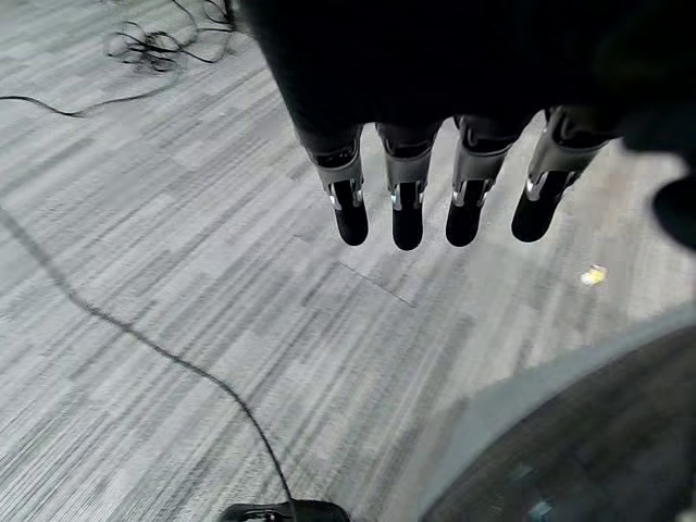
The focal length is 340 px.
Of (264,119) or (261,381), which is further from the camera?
(264,119)

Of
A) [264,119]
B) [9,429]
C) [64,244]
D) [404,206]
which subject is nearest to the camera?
[404,206]

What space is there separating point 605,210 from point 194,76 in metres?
1.220

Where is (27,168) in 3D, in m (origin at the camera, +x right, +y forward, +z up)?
(-0.748, 0.767, 0.257)

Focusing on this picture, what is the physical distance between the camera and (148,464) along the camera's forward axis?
49.3 centimetres

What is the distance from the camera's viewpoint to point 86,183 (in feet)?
2.483

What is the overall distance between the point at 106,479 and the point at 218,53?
1176 millimetres

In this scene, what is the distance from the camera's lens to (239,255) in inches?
27.08

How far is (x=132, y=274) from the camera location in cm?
63.0

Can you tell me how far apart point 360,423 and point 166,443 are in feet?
0.965

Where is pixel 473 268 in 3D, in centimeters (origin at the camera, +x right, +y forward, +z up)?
(26.1, 76.0, 2.9)

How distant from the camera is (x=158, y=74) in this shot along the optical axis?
100.2 cm

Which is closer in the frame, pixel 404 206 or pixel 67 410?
pixel 404 206

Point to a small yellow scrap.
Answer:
[593,275]

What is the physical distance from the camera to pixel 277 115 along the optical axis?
946 millimetres

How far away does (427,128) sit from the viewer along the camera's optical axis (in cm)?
7.0

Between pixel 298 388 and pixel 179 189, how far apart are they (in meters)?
0.518

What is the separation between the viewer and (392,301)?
68.8 cm
